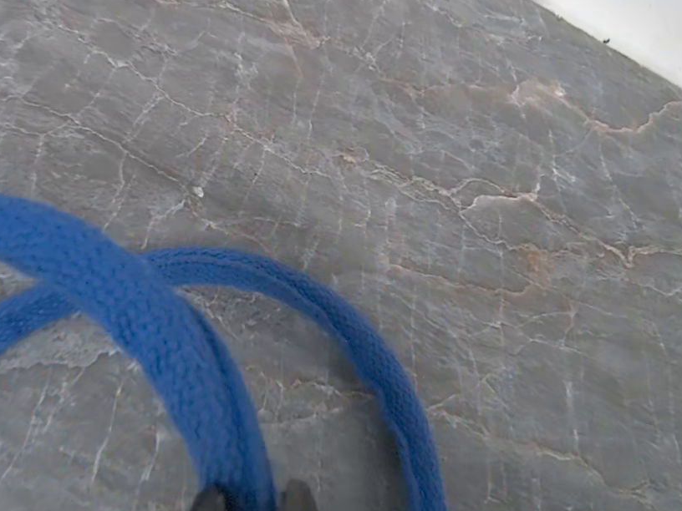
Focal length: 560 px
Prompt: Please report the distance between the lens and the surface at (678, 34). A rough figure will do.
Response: 34 centimetres

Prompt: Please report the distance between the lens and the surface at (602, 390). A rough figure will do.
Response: 24 centimetres

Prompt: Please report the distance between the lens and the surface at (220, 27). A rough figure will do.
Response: 24 centimetres

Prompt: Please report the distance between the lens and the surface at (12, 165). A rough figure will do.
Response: 18 centimetres

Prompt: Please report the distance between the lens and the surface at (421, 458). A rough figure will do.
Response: 20 centimetres

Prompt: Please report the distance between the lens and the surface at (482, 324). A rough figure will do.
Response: 23 centimetres

